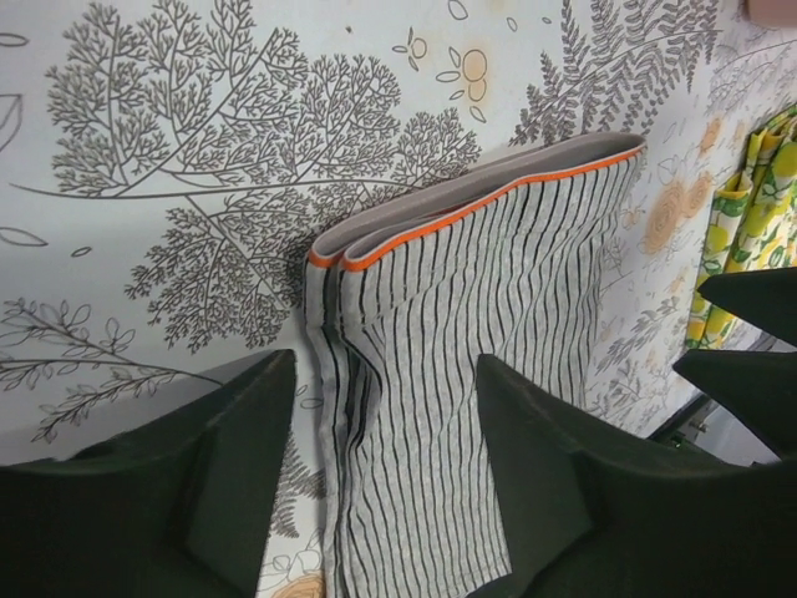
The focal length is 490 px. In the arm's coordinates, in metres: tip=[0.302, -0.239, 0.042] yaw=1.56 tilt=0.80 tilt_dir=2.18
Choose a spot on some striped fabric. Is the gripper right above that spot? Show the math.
Striped fabric: pixel (416, 293)
Going straight down, the gripper lands at: (364, 349)
Error right in the image ≈ 0.022 m
Error up in the image ≈ 0.013 m
Image right, in the arm's axes = (cos(yaw), sin(yaw)) = (cos(1.56), sin(1.56)) = (0.011, 1.000)
Image up, in the arm's axes = (-sin(yaw), cos(yaw)) = (-1.000, 0.011)
Move = error right · image right + error up · image up = 0.022 · (0.011, 1.000) + 0.013 · (-1.000, 0.011) = (-0.013, 0.022) m
New position = tip + move = (0.302, -0.239) + (-0.013, 0.022) = (0.289, -0.217) m
Length of the move = √((-0.013)² + 0.022²) = 0.026 m
Lined up (within 0.02 m)? 0.026 ≥ 0.02, so no
